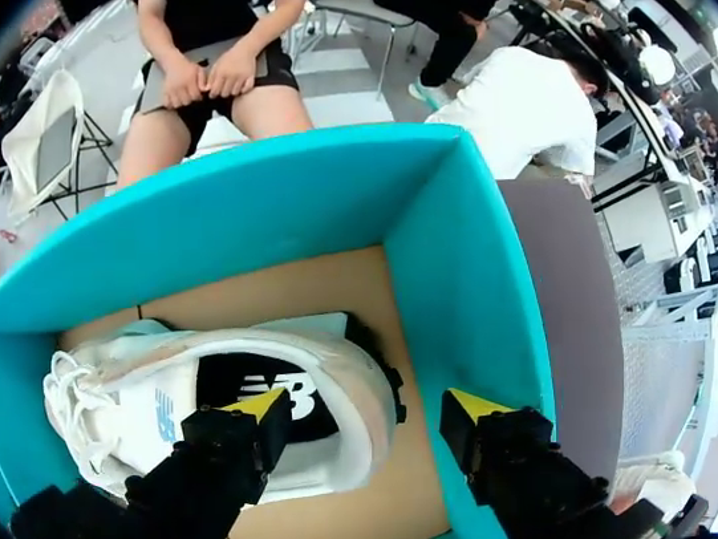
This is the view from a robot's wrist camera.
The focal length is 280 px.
(1) Distance of the spot at pixel 552,286 from the lens (cm)? Use a full sentence.
Solution: The photo places the spot at pixel 552,286 at a depth of 24.8 cm.
(2) Tell me by how much the spot at pixel 362,280 is farther from the camera than the spot at pixel 491,306. (Unit: cm) Use a full sentence.
Solution: From the camera, the spot at pixel 362,280 is more distant than the spot at pixel 491,306 by 11.3 cm.
(3) What margin of depth does the spot at pixel 373,60 have over the spot at pixel 370,283 (cm)? Use a full sentence.
Solution: The range offset of the spot at pixel 373,60 beyond the spot at pixel 370,283 is 107.3 cm.
(4) Okay, the spot at pixel 466,491 versus the spot at pixel 506,312: which one's closer to the camera? Use a full sentence.
Solution: Comparing how far the spot at pixel 466,491 and the spot at pixel 506,312 are from the camera, the nearer is the spot at pixel 506,312.
(5) Please compute the straight-line distance between the spot at pixel 362,280 and the spot at pixel 466,491. (Unit: cm) Use a full sentence.
Solution: The 3D distance between the spot at pixel 362,280 and the spot at pixel 466,491 comes to 17.7 cm.
(6) Compute the norm of the vector from the spot at pixel 506,312 to the spot at pixel 373,60. (Unit: cm) Use a full sentence.
Solution: As the crow flies, the spot at pixel 506,312 to the spot at pixel 373,60 is 171.2 cm.
